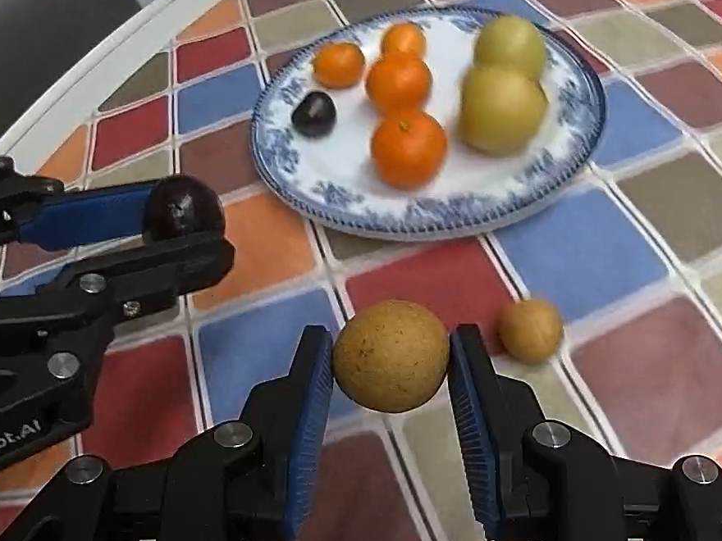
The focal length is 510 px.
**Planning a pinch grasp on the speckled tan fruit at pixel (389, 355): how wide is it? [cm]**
2.5cm.

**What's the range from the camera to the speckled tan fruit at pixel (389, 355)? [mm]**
102mm.

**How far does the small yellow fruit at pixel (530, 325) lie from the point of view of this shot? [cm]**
18.7cm.

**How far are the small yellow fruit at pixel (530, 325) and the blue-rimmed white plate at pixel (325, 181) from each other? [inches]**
5.4in.

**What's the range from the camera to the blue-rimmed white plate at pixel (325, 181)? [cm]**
27.1cm.

